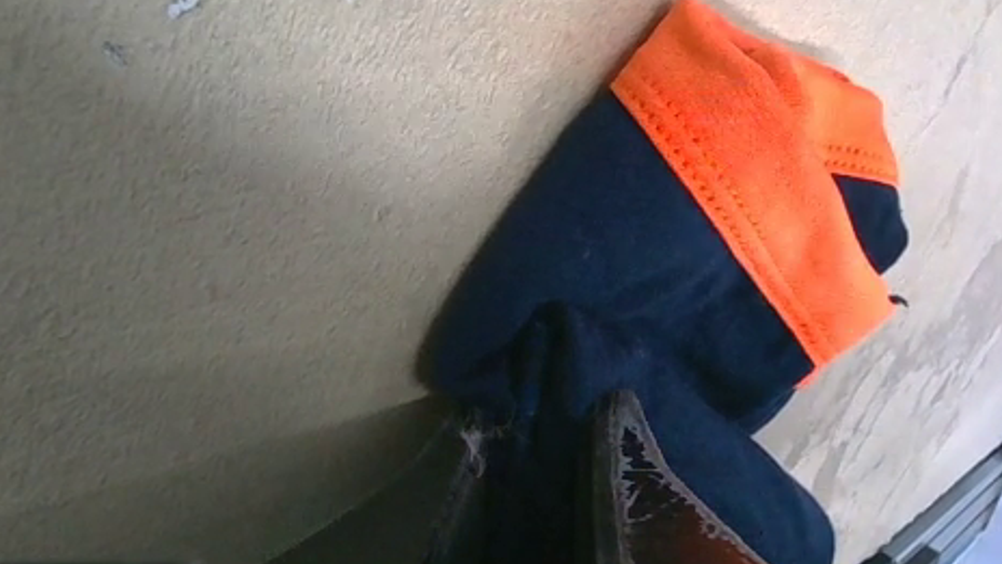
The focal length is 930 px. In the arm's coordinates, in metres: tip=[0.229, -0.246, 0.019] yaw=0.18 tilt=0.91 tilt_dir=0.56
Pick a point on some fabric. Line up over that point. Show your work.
Fabric: pixel (692, 247)
Spot straight below the gripper: (495, 376)
Offset right in the image ≈ 0.028 m
Offset up in the image ≈ 0.019 m
Image right, in the arm's axes = (cos(yaw), sin(yaw)) = (cos(0.18), sin(0.18)) = (0.984, 0.179)
Image up, in the arm's axes = (-sin(yaw), cos(yaw)) = (-0.179, 0.984)
Move = offset right × image right + offset up × image up = 0.028 × (0.984, 0.179) + 0.019 × (-0.179, 0.984) = (0.024, 0.024) m
Target = tip + move = (0.229, -0.246) + (0.024, 0.024) = (0.253, -0.222) m
Distance to move = √(0.024² + 0.024²) = 0.034 m
Lined up already (within 0.02 m)? 0.034 ≥ 0.02, so no
